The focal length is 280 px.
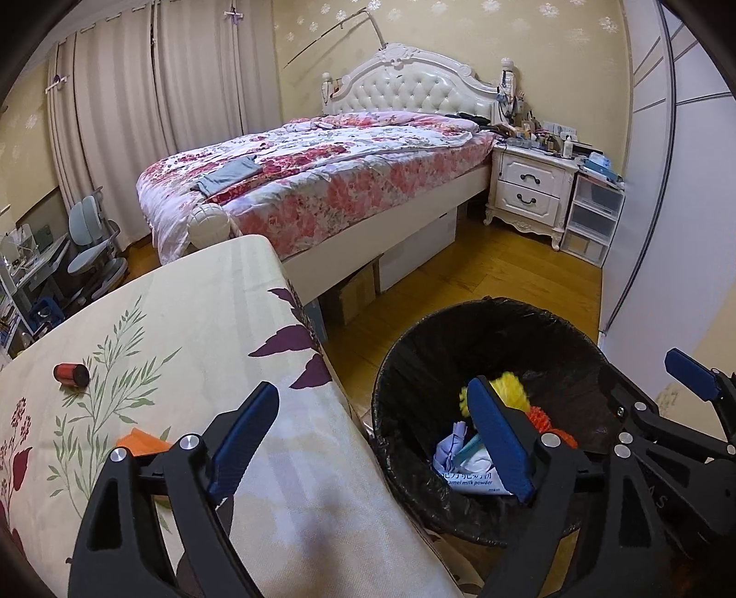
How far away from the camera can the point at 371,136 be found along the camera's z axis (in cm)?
101.0

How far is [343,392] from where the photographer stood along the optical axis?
0.199m

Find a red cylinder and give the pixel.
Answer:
[71, 375]

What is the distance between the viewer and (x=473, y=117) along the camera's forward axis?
1.434 m

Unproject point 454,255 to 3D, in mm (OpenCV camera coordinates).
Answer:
(452, -287, 1438)

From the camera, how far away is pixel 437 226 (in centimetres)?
132.8

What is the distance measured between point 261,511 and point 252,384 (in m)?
0.087

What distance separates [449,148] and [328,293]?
2.704ft

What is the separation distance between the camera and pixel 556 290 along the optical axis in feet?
3.874

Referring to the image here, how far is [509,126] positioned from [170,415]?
79.21 inches

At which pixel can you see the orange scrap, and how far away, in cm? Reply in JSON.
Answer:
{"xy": [145, 442], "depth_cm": 12.2}

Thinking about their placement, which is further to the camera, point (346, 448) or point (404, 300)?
point (404, 300)

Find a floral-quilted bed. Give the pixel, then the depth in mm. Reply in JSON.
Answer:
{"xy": [322, 175], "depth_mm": 681}

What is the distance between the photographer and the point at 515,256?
4.645 feet

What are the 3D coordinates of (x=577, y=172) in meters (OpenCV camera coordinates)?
(1.169, -0.769, 1.127)

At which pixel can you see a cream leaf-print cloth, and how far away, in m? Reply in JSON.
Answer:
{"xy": [184, 322], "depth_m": 0.225}

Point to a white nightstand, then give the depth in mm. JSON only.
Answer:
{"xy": [529, 189], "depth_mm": 1359}

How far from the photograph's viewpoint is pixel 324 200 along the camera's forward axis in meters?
0.710

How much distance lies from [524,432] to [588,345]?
10.72 inches

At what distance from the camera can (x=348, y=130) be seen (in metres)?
1.235

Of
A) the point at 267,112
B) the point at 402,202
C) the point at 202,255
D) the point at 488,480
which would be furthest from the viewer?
the point at 267,112

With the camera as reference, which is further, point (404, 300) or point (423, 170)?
point (404, 300)
